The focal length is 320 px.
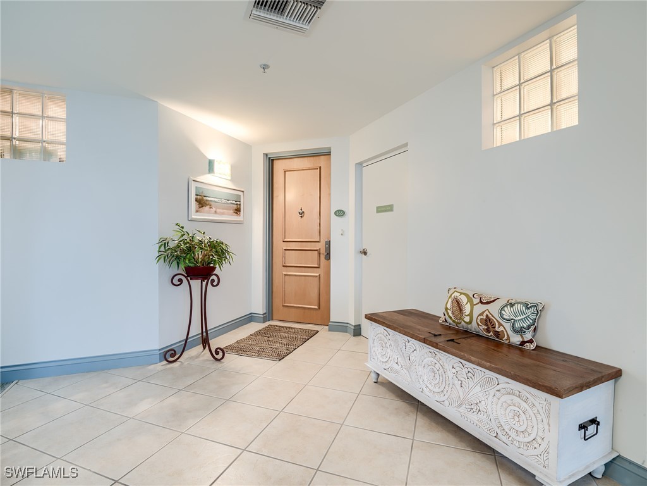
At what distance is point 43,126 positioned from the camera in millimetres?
2689

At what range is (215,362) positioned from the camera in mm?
2980

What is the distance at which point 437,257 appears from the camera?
258 cm

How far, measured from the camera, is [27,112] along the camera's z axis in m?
2.66

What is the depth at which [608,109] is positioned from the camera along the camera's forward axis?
1567 mm

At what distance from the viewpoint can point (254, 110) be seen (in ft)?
10.3

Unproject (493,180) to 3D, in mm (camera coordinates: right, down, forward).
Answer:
(1143, -418, 2137)

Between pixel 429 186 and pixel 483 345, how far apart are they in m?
1.37

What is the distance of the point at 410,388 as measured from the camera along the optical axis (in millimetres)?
2154

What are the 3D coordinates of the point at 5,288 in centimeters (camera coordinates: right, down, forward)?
(-251, 36, 251)

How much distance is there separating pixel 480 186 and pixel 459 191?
19 centimetres

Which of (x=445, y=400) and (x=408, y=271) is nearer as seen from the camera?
(x=445, y=400)

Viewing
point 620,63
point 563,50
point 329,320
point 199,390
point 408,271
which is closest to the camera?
point 620,63

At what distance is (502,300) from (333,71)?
6.56 feet

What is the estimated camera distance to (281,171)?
4.41m

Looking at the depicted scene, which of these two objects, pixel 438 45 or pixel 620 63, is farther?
pixel 438 45

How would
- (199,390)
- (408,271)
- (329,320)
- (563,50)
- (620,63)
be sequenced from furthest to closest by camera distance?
(329,320) → (408,271) → (199,390) → (563,50) → (620,63)

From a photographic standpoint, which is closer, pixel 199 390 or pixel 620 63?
pixel 620 63

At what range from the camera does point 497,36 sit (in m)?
2.00

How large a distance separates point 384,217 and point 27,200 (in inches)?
124

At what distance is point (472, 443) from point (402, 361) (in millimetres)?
600

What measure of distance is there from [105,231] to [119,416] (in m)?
1.54

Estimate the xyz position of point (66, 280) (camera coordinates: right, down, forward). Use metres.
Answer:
(-2.17, 0.32, 2.68)
